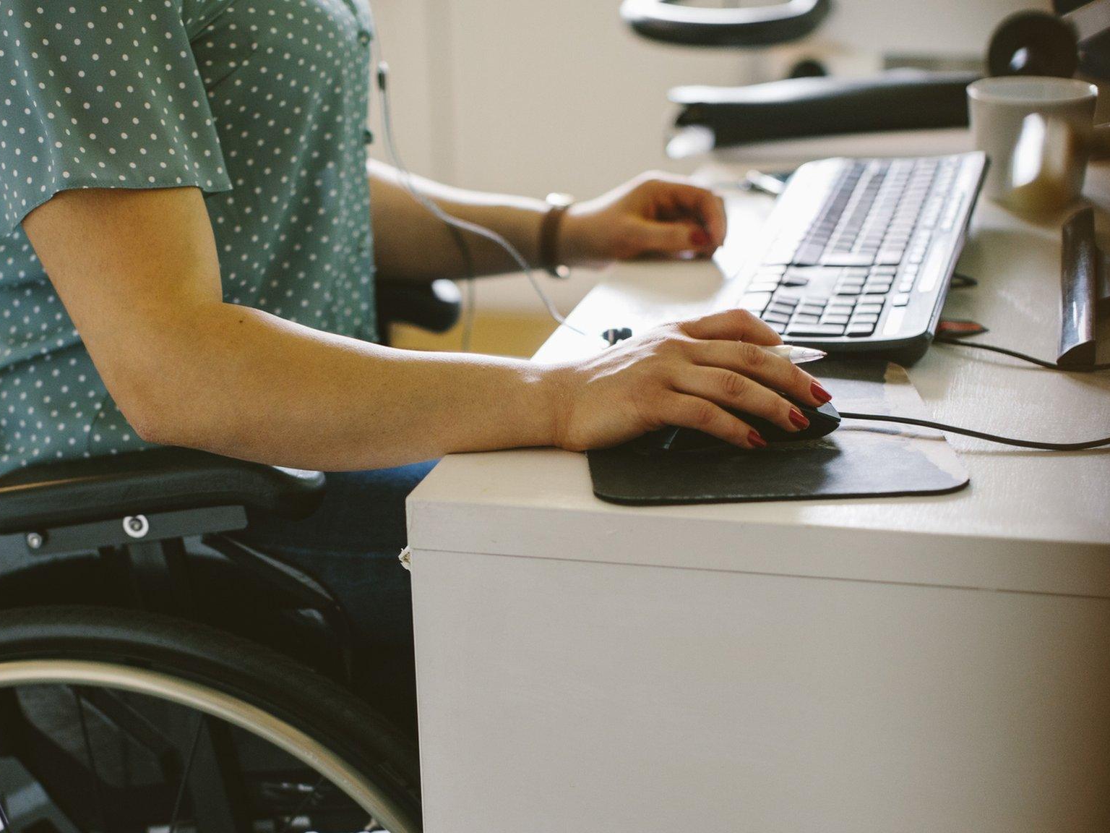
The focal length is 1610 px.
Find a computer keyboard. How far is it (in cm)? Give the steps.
Pixel: (863, 251)
Opposite edges: (768, 322), (985, 159)
Apparent size = sqrt((985 - 768)^2 + (322 - 159)^2) = 271 px
Actual size ≈ 24.9 cm
Depth = focal length * actual size / apparent size = 1610 * 24.9 / 271 = 147.9 cm
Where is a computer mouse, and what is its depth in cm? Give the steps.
Pixel: (759, 424)
Opposite edges: (652, 443), (840, 420)
Apparent size = sqrt((840 - 652)^2 + (443 - 420)^2) = 189 px
Actual size ≈ 13.8 cm
Depth = focal length * actual size / apparent size = 1610 * 13.8 / 189 = 117.6 cm
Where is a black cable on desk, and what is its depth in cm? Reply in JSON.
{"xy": [998, 437], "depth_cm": 117.0}
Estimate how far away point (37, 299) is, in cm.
141.3
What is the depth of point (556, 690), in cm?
115.1
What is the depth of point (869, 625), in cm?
107.9
